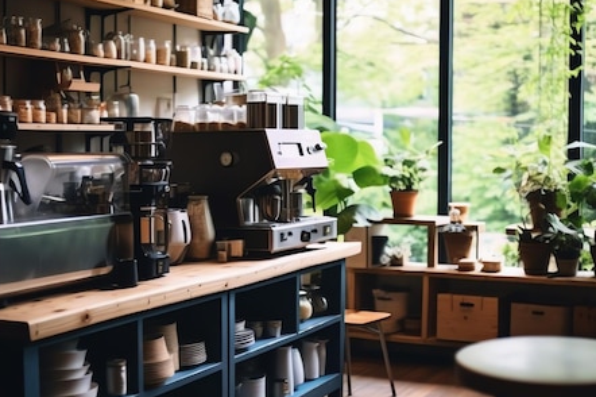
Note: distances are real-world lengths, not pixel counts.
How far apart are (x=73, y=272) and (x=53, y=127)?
1720mm

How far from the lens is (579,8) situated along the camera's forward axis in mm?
5459

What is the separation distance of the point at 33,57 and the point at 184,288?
6.11ft

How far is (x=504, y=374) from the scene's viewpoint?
88.2 inches

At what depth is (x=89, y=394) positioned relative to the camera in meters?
2.88

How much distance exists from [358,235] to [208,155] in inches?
71.2

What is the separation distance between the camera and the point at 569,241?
522cm

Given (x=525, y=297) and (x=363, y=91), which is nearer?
(x=525, y=297)

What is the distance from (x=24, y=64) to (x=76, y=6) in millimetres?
547

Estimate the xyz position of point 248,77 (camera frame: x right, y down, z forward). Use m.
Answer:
(-0.33, -0.82, 6.47)

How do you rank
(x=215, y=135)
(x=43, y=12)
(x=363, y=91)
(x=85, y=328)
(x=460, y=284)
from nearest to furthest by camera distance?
(x=85, y=328)
(x=215, y=135)
(x=43, y=12)
(x=460, y=284)
(x=363, y=91)

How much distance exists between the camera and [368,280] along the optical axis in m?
5.97

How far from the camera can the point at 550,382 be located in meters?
2.18

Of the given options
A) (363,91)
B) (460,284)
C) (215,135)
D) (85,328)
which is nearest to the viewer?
(85,328)

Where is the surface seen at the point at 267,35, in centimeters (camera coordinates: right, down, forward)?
(-21, -115, 674)

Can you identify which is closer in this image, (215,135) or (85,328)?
(85,328)

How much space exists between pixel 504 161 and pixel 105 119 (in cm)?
289

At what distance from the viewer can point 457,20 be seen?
280 inches

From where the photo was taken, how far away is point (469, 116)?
778cm

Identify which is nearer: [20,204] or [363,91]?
[20,204]

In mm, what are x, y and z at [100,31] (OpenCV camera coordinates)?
(-1104, -931, 5333)

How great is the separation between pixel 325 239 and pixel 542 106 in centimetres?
198

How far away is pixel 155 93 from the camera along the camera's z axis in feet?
18.9
